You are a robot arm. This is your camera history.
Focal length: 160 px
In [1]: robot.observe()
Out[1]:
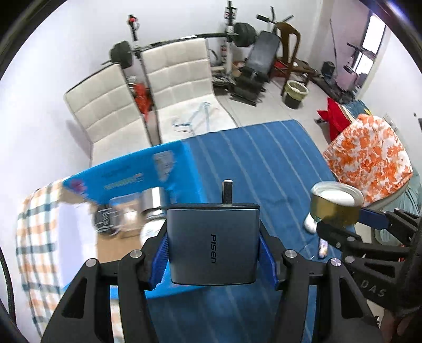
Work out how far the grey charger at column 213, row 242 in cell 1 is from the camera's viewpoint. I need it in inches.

3.6

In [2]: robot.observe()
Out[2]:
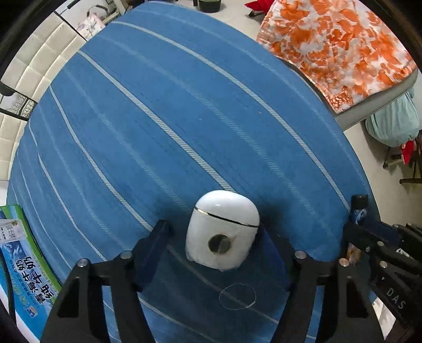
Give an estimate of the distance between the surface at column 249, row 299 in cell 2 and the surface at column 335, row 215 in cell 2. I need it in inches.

4.3

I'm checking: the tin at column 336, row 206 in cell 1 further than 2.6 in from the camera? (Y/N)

Y

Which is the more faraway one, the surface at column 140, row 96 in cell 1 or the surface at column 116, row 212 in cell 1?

surface at column 140, row 96 in cell 1

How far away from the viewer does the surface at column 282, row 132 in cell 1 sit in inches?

17.7

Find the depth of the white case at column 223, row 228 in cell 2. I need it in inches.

4.0

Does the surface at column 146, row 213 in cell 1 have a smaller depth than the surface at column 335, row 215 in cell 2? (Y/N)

N

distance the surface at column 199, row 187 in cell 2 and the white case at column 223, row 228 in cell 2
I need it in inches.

1.3

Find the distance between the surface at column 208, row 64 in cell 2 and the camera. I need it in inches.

4.5

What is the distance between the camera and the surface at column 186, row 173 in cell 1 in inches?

11.5

